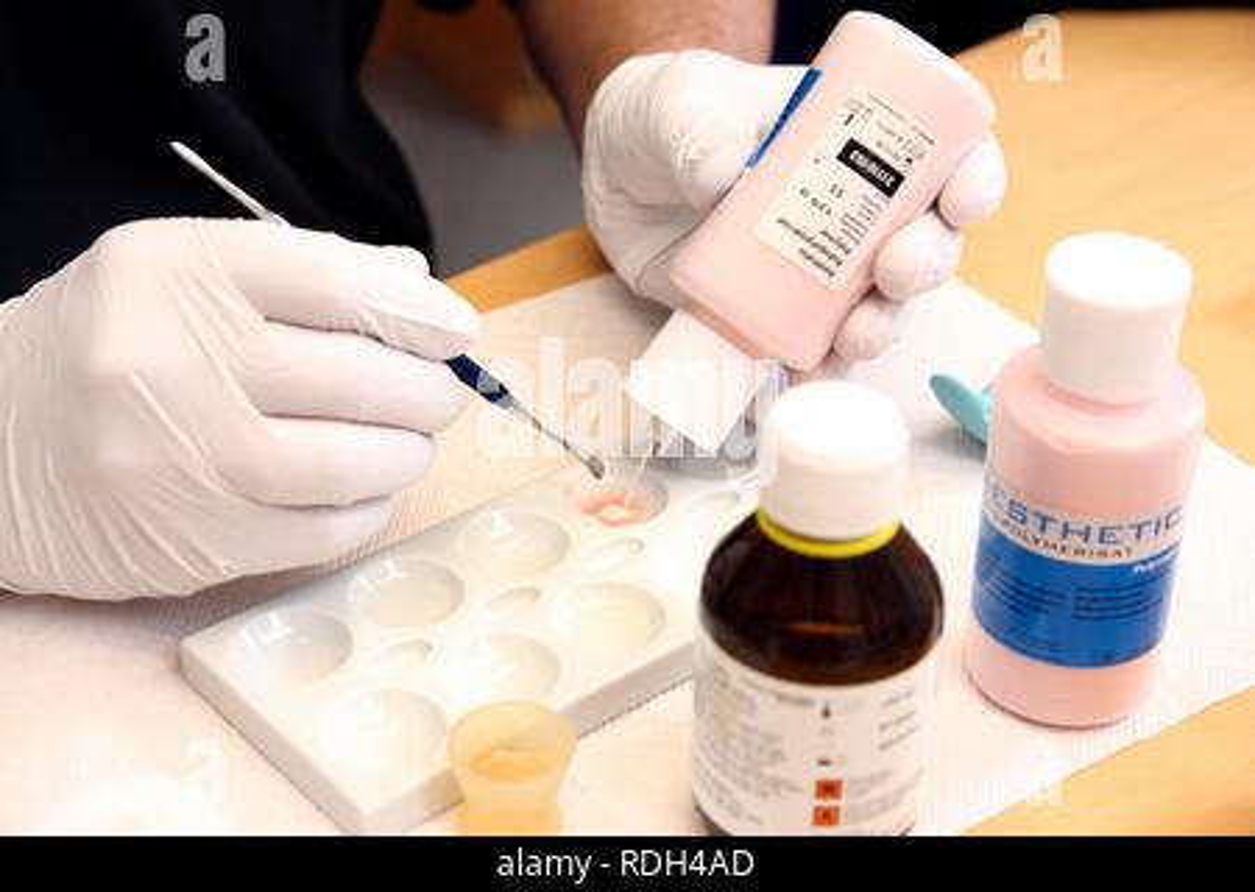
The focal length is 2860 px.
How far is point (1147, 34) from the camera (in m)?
1.059
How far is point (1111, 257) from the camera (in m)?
0.668
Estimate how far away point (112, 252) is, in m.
0.742
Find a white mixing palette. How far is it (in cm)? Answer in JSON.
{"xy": [467, 636], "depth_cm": 73.2}
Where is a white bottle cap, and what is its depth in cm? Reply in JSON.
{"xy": [1114, 316], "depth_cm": 65.5}
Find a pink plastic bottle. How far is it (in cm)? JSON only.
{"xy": [1089, 486], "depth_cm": 67.0}
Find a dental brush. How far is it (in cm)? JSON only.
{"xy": [455, 366], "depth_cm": 79.0}
